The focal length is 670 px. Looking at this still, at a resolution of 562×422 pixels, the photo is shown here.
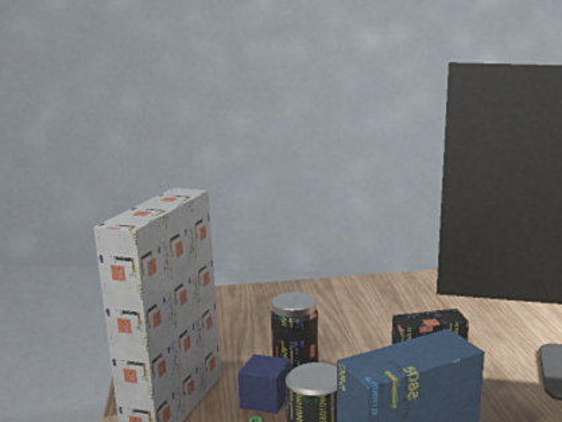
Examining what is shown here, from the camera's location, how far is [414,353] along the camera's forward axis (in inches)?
25.73

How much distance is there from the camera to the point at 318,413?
783mm

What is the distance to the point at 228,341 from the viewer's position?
1.146 m

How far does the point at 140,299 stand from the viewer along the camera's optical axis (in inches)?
31.79

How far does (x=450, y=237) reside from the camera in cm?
98.0

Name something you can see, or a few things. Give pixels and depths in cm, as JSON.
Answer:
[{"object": "jar", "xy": [294, 328], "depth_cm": 97.6}, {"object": "block", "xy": [263, 383], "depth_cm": 92.1}]

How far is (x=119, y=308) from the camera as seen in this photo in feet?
2.694

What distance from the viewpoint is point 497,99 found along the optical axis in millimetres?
907

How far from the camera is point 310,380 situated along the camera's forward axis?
800mm

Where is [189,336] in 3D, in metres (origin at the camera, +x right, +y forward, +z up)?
(-0.124, 0.926, -0.172)
